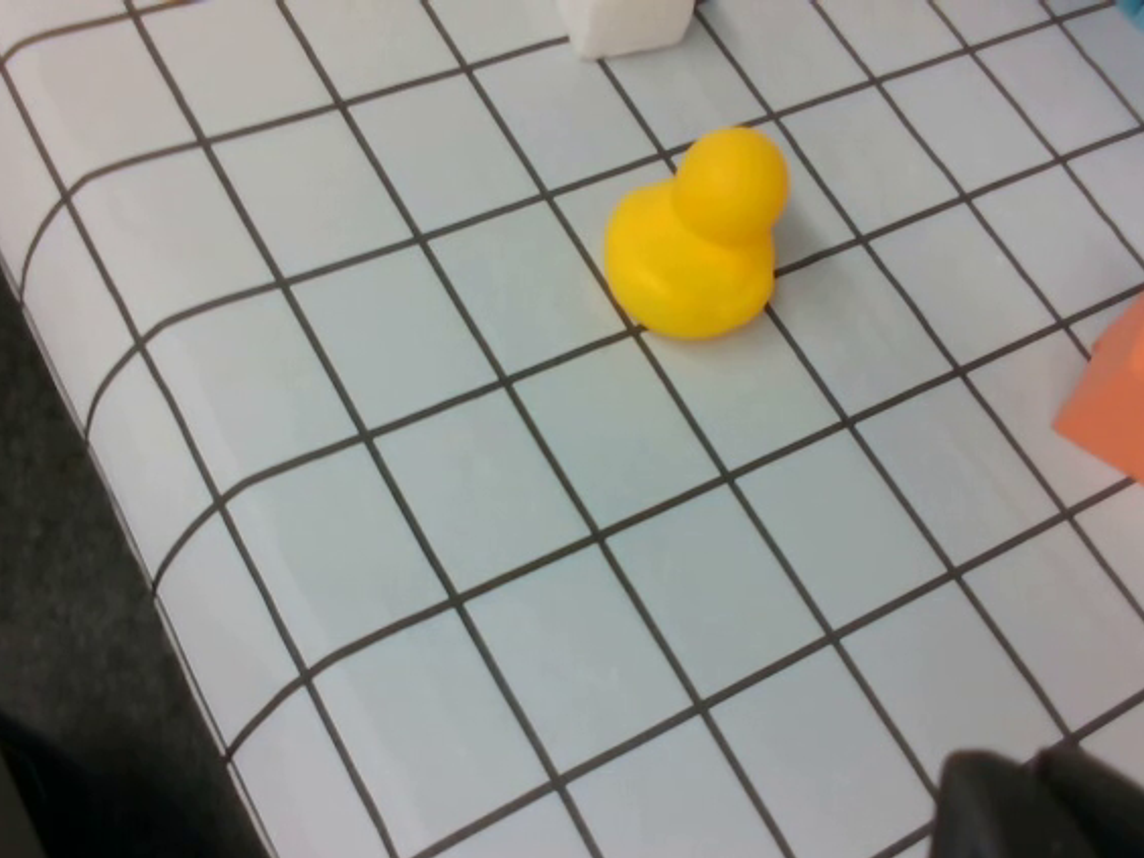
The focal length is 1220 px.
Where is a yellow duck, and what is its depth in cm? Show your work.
Pixel: (690, 238)
Edges: (677, 338), (711, 134)
Apparent size = sqrt((711 - 677)^2 + (338 - 134)^2) = 207 px
Real size ≈ 6.4 cm
Depth = focal length * real size / apparent size = 1220 * 6.4 / 207 = 37.7 cm
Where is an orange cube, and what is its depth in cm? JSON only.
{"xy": [1128, 410], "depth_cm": 39.1}
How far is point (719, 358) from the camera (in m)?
0.405
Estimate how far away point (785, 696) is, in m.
0.359
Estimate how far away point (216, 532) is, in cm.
34.9
